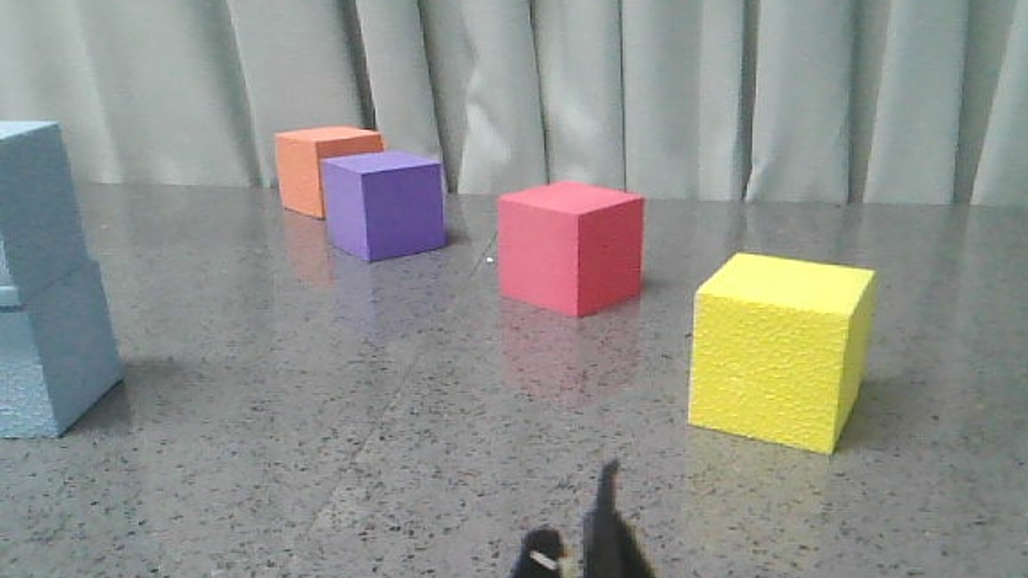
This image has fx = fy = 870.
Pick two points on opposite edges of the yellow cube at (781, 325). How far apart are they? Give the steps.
True size ≈ 8.1 cm
Endpoints: (766, 442), (790, 258)
Size in the image = sqrt((790 - 766)^2 + (442 - 258)^2) = 186 px
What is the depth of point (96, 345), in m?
0.387
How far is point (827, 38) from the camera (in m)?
0.691
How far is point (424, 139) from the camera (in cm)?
76.4
